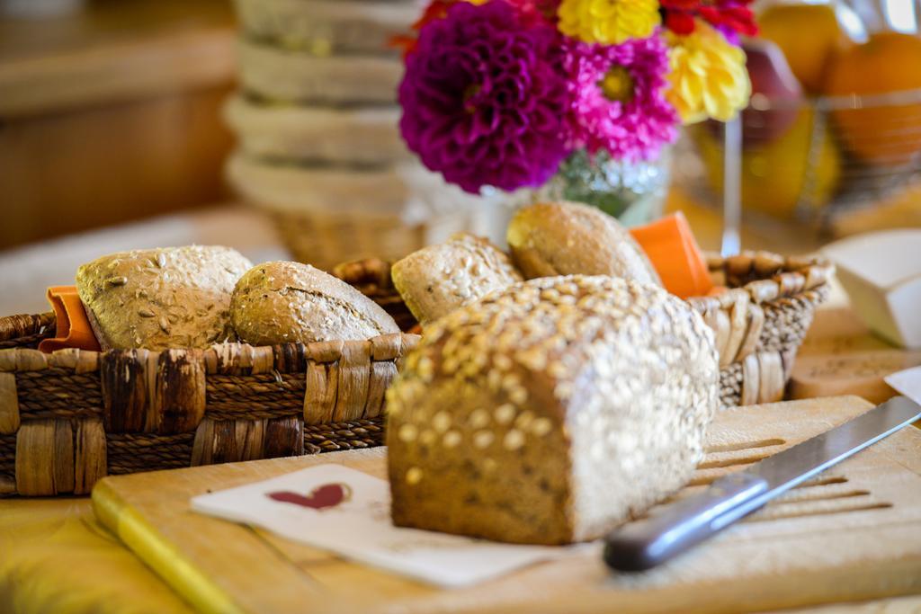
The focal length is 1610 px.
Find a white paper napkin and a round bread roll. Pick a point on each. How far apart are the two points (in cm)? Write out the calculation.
White paper napkin: at (366, 526), depth ≈ 73.9 cm
Round bread roll: at (161, 297), depth ≈ 84.1 cm
Offset in the image plane ≈ 15.5 cm
Depth offset = 84.1 − 73.9 = 10.2 cm
Total distance = √(offset in the image plane² + depth offset²) = √(15.5² + 10.2²) = 18.6 cm
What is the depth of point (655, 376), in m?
0.746
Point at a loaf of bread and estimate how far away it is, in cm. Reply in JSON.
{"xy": [549, 412], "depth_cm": 70.4}
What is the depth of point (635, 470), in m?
0.736
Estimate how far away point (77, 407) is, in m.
0.798
